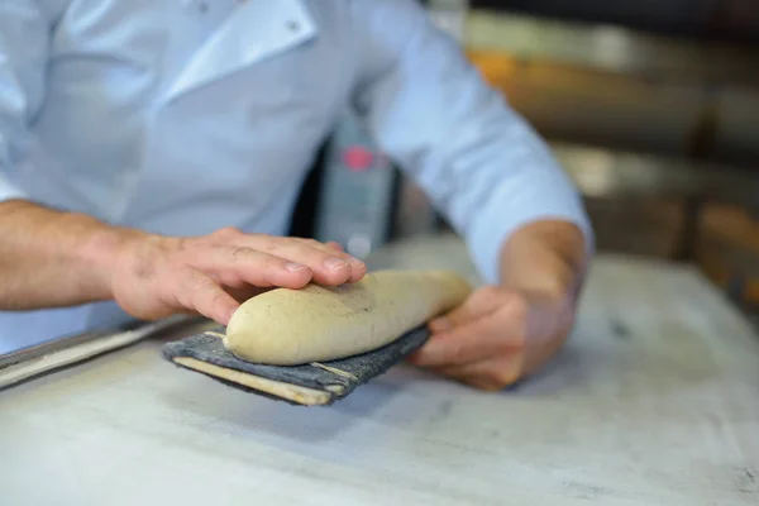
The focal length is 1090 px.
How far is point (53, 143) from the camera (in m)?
1.078
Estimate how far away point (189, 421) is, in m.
0.767
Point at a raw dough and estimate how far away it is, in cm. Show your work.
Pixel: (340, 316)
Endpoints: (224, 342), (469, 286)
Span in pixels = √((469 - 224)² + (342 - 286)²) = 251 px
Real span ≈ 18.5 cm
Distance from the camera = focal length × real span / span in pixels = 1090 × 18.5 / 251 = 80.3 cm
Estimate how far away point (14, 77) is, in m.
0.949
